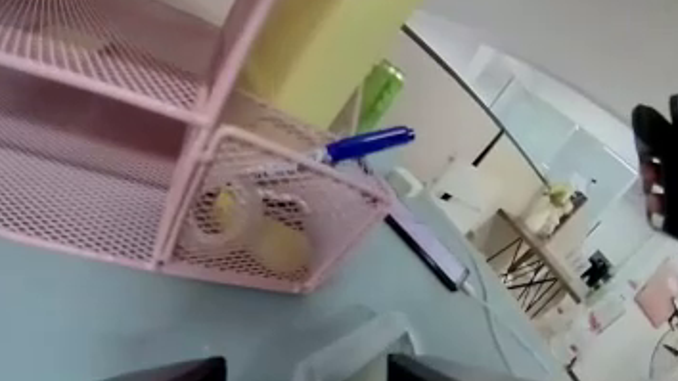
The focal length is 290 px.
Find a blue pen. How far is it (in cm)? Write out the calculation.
Pixel: (362, 142)
Edges: (324, 155), (415, 132)
Size in pixels = √((415 − 324)² + (155 − 132)²) = 94 px
Real size ≈ 5.3 cm
Depth = focal length × real size ÷ size in pixels = 290 × 5.3 ÷ 94 = 16.4 cm
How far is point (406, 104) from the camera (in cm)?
71.3
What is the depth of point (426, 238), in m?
0.34
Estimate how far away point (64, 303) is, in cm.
9.7
